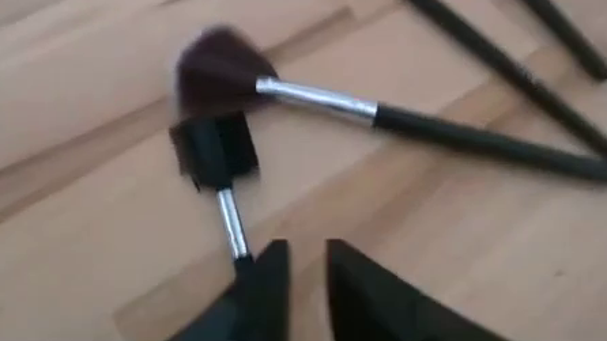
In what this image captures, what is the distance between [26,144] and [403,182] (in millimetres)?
121

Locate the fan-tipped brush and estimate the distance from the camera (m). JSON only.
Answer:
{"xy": [429, 128], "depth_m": 0.148}

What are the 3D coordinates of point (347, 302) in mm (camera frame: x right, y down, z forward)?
(8, 25, 84)

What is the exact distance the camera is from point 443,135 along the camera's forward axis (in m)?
0.15

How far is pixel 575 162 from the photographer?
0.494 ft

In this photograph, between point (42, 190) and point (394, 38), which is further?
point (394, 38)

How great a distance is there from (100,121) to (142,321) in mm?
65

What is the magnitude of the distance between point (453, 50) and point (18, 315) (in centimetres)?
16.8

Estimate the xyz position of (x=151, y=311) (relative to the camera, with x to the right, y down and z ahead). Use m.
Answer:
(-0.042, 0.039, 0.119)

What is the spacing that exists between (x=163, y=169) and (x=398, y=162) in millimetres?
76

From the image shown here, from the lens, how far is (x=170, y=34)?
15.7 cm

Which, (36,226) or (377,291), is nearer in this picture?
(377,291)

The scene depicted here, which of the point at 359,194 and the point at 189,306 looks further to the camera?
the point at 359,194

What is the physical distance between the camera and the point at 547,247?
0.477 ft

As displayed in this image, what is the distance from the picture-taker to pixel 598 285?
14.3 cm

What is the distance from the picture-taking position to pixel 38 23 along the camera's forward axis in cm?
15.3

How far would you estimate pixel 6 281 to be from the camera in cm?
11.6

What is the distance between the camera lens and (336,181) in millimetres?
143
